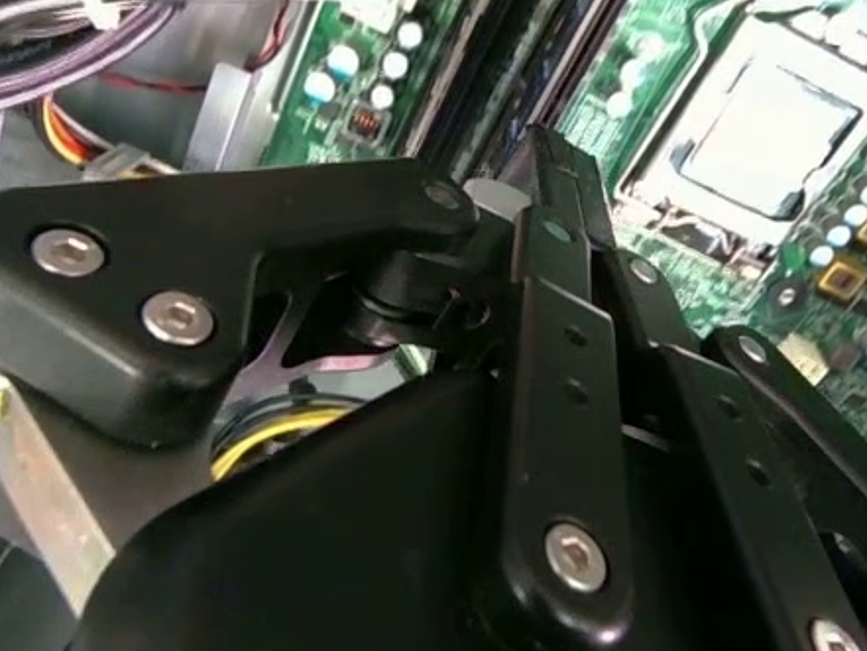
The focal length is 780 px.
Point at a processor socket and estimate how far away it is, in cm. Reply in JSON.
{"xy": [761, 126], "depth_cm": 20.2}
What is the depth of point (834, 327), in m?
0.24
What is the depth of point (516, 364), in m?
0.09
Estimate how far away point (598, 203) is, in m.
0.15
